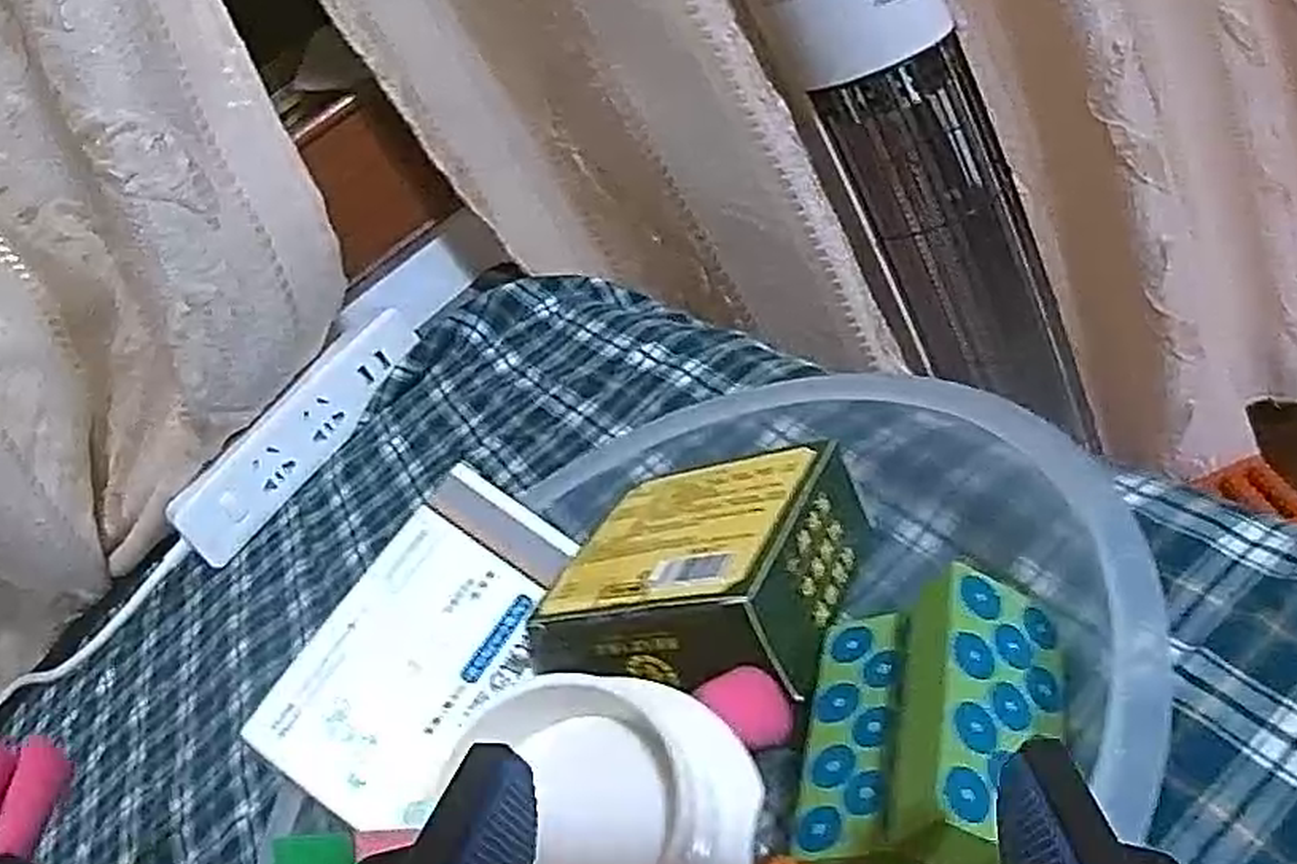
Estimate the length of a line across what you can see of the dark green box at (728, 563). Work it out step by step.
Physical span: about 6.9 cm
Edge pixels: (580, 551), (854, 574)
Span in the image = sqrt((854 - 580)^2 + (574 - 551)^2) = 275 px
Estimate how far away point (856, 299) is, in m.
0.622
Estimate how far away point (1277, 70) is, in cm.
90.3
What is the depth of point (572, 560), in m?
0.248
